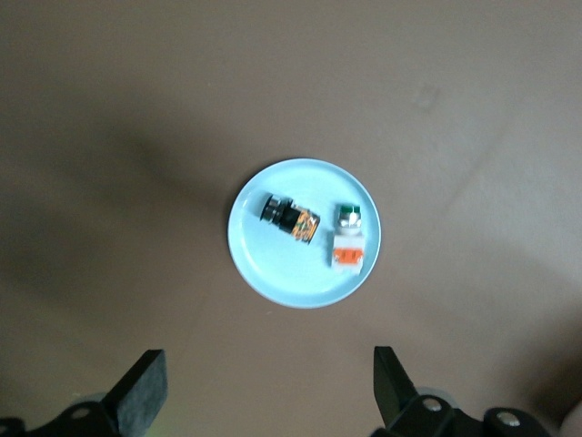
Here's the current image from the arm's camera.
What is the distance between the camera and point (402, 386)?
[A] 6.9 cm [B] 20.0 cm [C] 11.7 cm [D] 4.0 cm
=> C
What's the extra depth of point (343, 174) beyond point (394, 372)?
[A] 9.7 cm [B] 28.7 cm [C] 20.0 cm [D] 13.9 cm
=> B
Point (546, 121): less than 28 cm from camera?
[A] Yes [B] No
=> B
